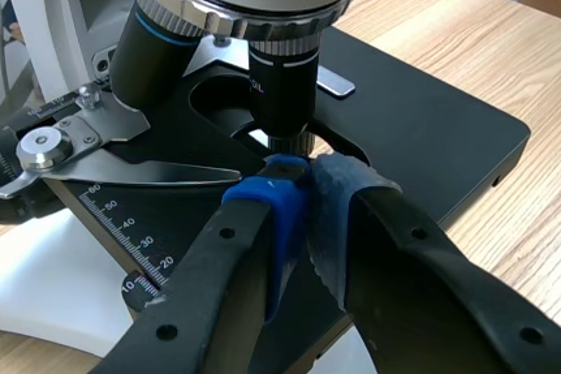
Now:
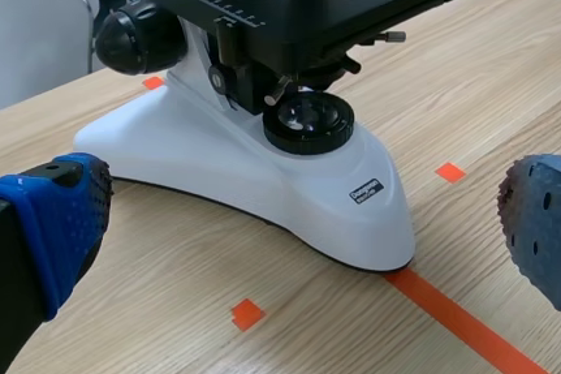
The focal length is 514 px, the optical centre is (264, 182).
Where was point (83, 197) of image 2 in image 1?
on the gripper
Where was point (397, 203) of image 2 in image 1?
out of view
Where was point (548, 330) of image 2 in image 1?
out of view
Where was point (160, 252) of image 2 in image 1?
out of view
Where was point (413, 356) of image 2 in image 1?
out of view
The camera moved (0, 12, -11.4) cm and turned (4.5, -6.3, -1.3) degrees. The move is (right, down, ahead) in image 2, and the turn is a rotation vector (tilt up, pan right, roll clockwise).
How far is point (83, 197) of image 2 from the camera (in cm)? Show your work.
In image 1: it moves with the camera, so can't triangulate
Estimated depth: about 10.6 cm
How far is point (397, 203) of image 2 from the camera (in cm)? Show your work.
In image 1: out of view, so can't triangulate
Estimated depth: about 34.5 cm
